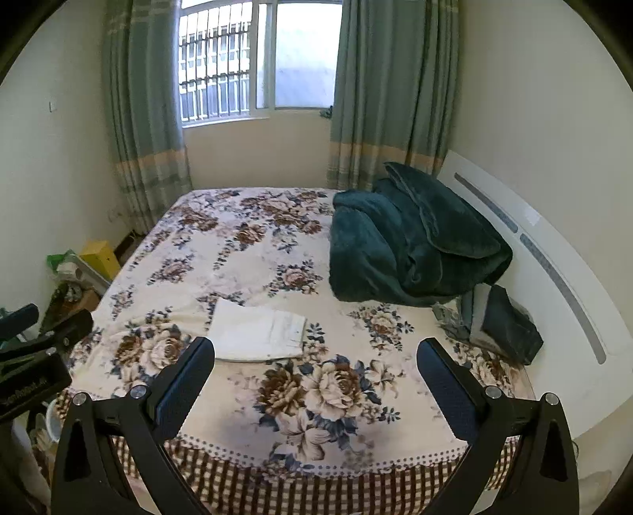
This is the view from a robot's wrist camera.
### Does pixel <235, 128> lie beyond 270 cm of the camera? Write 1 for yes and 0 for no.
0

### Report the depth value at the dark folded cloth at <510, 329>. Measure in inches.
It's about 25.0 in away.

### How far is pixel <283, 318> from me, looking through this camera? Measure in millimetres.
It's roughly 795 mm from the lens.

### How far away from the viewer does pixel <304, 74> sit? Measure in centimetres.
It's roughly 135.4 cm from the lens.

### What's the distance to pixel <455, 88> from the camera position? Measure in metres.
About 1.137 m.

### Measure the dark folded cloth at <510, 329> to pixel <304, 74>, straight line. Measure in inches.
Estimated: 75.7 in.

